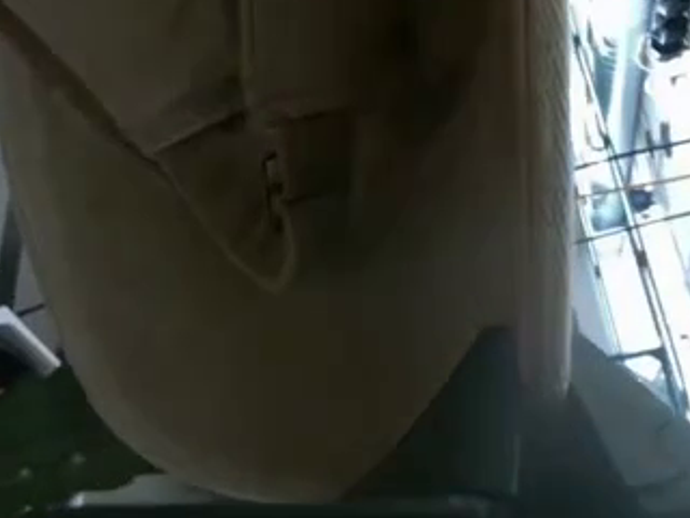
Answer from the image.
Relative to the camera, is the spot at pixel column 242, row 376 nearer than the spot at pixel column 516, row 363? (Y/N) N.
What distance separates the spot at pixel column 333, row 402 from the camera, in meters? It's 0.15 m away.
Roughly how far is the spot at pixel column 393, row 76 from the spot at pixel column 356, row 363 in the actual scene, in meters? It's about 0.06 m.
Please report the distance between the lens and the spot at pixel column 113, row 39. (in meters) Looks like 0.16 m.
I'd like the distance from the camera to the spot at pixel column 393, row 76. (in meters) About 0.15 m from the camera.
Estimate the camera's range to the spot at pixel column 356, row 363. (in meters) Maybe 0.15 m.
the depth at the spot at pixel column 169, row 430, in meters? 0.16 m.
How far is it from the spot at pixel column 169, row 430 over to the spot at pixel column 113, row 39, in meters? Approximately 0.09 m.
